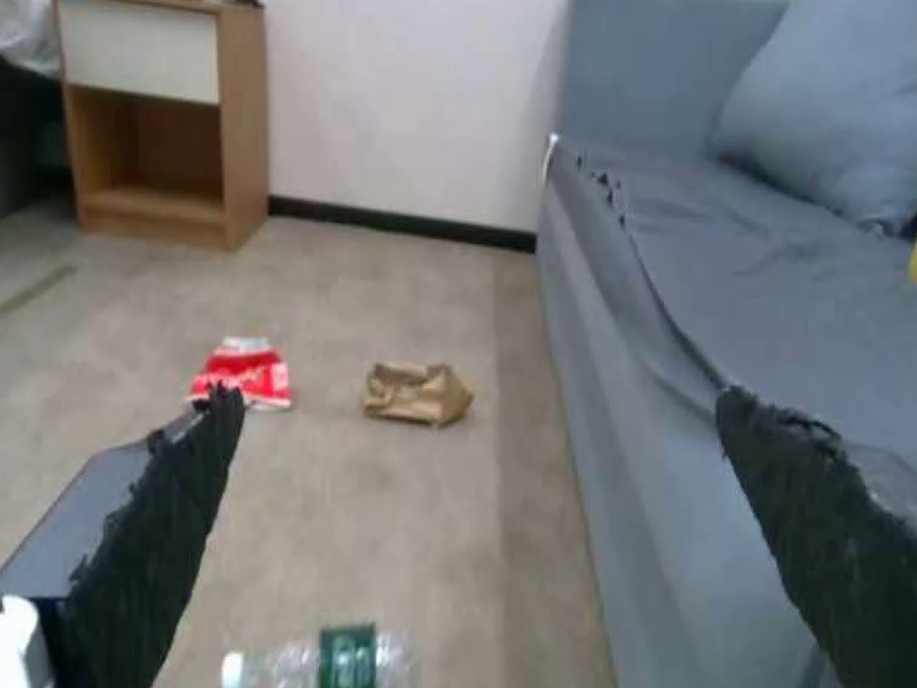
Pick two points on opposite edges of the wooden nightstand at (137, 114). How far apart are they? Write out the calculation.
Physical span ≈ 49.2 cm
Opposite edges: (66, 116), (266, 112)
Span in the image = √((266 - 66)² + (116 - 112)²) = 200 px
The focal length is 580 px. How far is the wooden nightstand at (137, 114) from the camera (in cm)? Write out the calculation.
Distance = focal length × physical span / span in the image = 580 × 49.2 / 200 = 142.7 cm
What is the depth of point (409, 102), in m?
1.672
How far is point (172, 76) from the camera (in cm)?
136.5
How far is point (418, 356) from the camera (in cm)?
119.2
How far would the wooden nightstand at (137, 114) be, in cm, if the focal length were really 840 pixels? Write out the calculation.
Distance = focal length × physical span / span in the image = 840 × 49.2 / 200 = 206.6 cm
